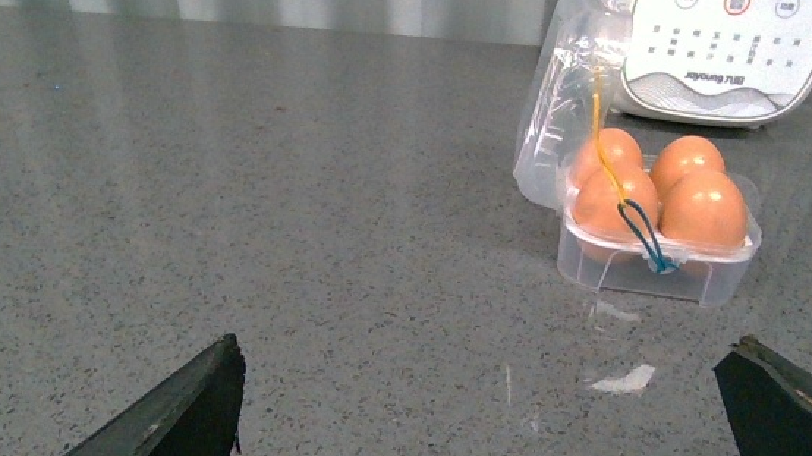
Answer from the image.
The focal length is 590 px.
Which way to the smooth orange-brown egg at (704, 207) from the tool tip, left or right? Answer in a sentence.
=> The lateral correction needed for the smooth orange-brown egg at (704, 207) is to the right.
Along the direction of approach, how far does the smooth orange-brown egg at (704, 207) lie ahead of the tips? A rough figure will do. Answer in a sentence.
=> In the pointing direction, the distance still to close between the jaws and the smooth orange-brown egg at (704, 207) is 18cm.
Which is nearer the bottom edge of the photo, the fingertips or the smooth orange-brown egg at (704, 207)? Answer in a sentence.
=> The fingertips are closer to the bottom edge than the smooth orange-brown egg at (704, 207).
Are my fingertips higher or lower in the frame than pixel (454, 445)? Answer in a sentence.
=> In the frame, the fingertips appear higher than pixel (454, 445).
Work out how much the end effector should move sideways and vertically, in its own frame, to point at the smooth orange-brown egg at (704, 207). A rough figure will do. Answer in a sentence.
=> To center the smooth orange-brown egg at (704, 207) on the tool axis, the gripper moves 13cm right and 6cm down.
